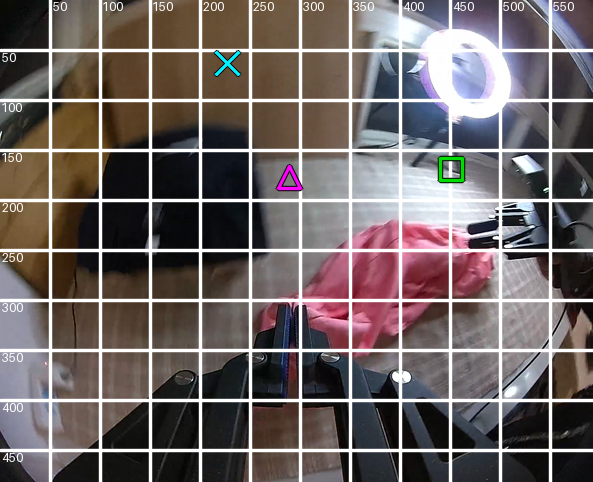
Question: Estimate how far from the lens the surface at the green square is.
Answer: 0.603 metres

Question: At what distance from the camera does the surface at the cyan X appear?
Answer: 0.310 metres

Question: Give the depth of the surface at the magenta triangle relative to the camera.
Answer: 0.464 metres

